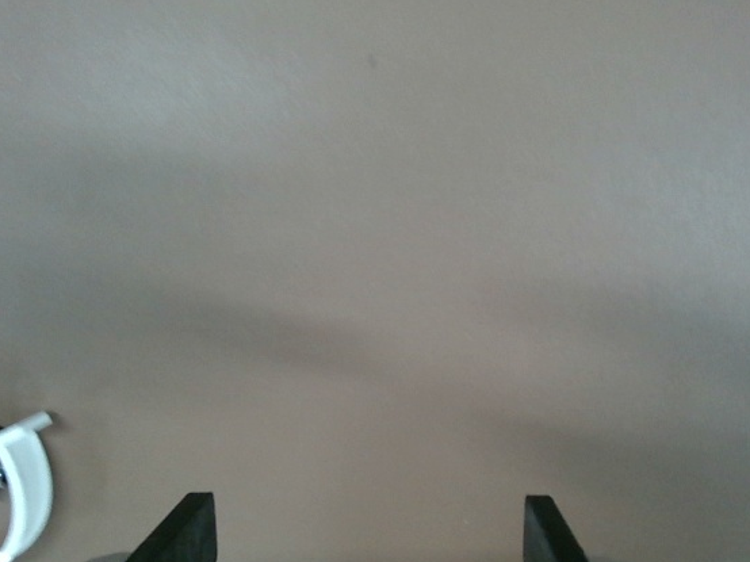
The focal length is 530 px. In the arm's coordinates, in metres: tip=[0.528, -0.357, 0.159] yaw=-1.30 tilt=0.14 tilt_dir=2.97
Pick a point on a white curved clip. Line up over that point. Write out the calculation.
White curved clip: pixel (16, 447)
Where the gripper would land: (400, 370)
Offset right in the picture ≈ -0.247 m
Offset up in the picture ≈ -0.046 m
Picture right, in the arm's axes = (cos(yaw), sin(yaw)) = (cos(-1.30), sin(-1.30)) = (0.267, -0.964)
Picture up, in the arm's axes = (-sin(yaw), cos(yaw)) = (0.964, 0.267)
Move = offset right * picture right + offset up * picture up = -0.247 * (0.267, -0.964) + (-0.046) * (0.964, 0.267) = (-0.110, 0.226) m
New position = tip + move = (0.528, -0.357) + (-0.110, 0.226) = (0.418, -0.131) m
Length of the move = sqrt((-0.110)^2 + 0.226^2) = 0.251 m
Already lined up (within 0.02 m)? 0.251 >= 0.02, so no
